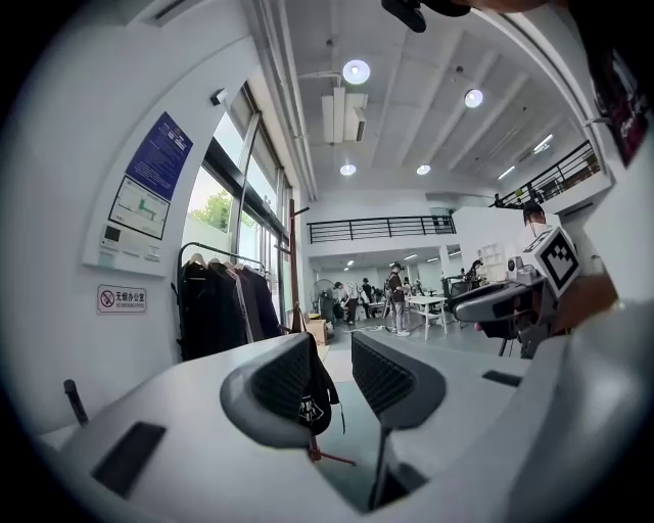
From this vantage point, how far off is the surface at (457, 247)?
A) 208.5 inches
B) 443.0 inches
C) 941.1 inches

A

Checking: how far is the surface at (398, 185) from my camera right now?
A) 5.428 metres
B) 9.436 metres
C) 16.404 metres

A

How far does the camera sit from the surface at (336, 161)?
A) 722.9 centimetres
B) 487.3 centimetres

B

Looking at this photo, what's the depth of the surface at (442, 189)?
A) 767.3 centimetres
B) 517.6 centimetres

B

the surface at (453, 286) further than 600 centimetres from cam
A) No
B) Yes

A

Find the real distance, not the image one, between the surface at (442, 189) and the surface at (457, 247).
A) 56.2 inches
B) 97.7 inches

B

